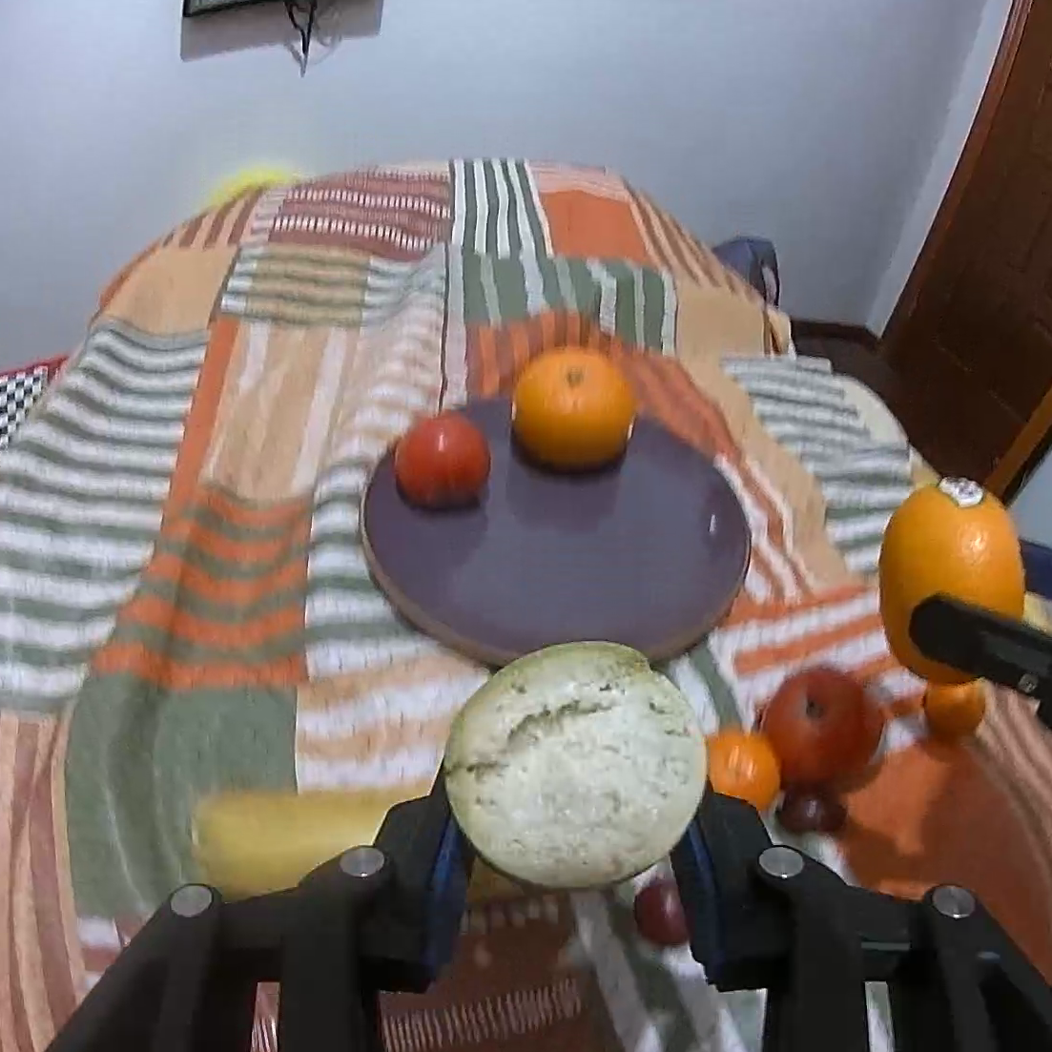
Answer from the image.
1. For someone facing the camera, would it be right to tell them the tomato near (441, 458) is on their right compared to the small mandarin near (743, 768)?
yes
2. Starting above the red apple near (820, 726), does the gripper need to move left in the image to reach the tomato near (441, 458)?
yes
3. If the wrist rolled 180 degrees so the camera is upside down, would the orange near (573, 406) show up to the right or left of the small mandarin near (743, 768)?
right
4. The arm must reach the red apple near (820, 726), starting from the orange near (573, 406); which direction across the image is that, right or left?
right
